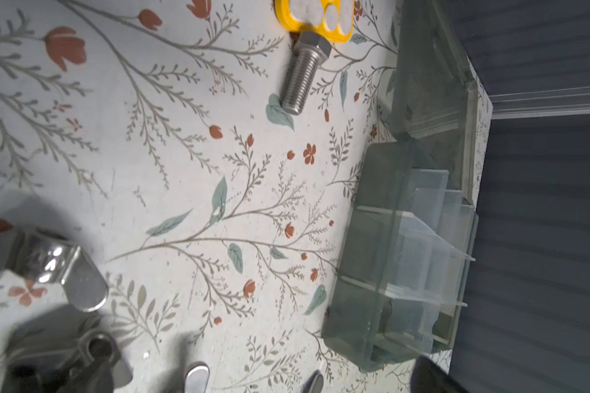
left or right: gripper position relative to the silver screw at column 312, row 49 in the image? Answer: left
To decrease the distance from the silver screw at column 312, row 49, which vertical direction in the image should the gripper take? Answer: up
